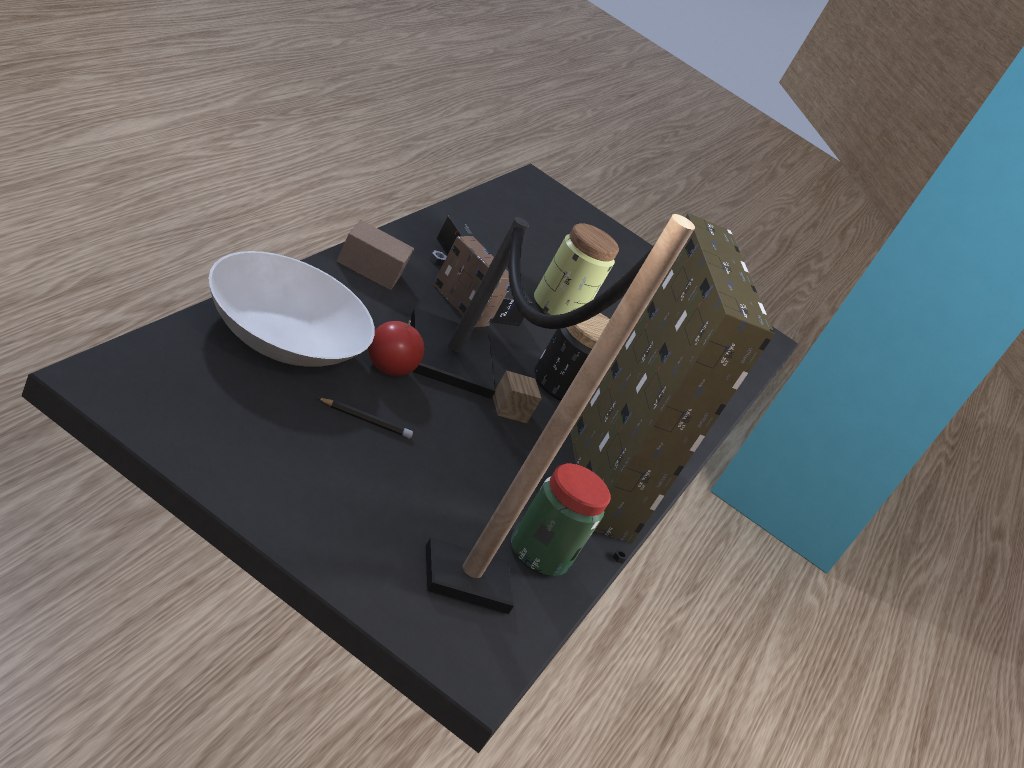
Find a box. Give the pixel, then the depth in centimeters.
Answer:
[375, 254], 156.8 centimeters

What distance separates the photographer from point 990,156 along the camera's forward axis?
2.481 m

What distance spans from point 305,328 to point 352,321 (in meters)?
0.052

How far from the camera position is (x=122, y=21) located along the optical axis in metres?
3.533

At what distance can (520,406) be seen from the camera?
57.86 inches

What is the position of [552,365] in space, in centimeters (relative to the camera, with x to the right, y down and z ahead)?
(4.8, -2.2, 154.4)

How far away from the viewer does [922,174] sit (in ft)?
17.082

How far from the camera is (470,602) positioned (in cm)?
119.2

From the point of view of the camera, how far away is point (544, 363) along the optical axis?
5.106ft

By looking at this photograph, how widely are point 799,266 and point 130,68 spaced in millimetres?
2278

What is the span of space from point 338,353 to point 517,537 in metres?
0.292

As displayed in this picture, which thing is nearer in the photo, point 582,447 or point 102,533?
point 582,447

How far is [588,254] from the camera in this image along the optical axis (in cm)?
167.1

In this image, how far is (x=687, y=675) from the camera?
239.3 cm

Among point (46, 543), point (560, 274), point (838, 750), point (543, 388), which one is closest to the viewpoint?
point (543, 388)

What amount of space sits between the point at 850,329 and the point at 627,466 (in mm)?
1505

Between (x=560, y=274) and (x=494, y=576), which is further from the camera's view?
(x=560, y=274)

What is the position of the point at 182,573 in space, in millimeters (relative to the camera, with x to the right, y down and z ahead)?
(-513, 295, 2027)
